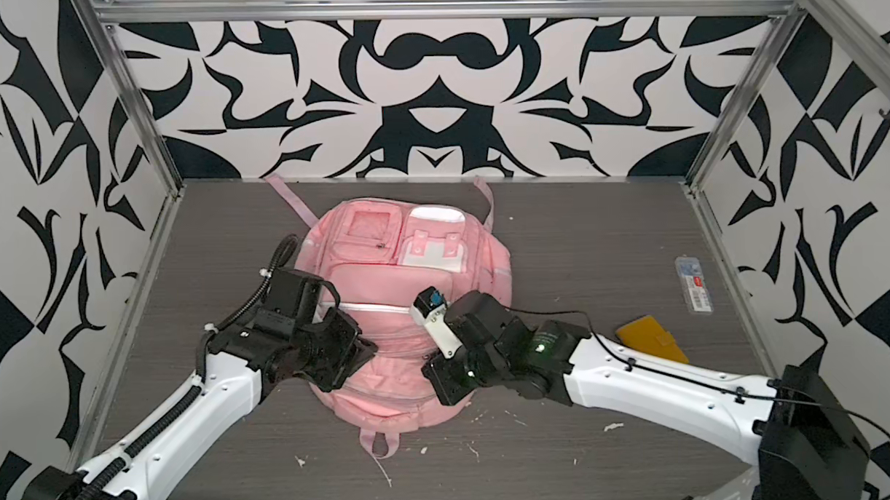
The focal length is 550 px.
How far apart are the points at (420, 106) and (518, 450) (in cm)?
69.1
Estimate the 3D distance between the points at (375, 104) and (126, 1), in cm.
47.9
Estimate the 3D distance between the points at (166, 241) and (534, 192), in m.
0.822
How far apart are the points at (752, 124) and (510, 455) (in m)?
0.812
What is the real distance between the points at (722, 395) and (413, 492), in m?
0.499
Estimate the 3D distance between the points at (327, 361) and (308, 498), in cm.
25.5
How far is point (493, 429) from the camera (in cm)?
88.5
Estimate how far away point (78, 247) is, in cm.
94.8
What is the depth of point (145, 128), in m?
1.141
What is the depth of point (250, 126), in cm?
118.3
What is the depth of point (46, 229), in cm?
86.6
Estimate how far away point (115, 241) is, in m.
1.022
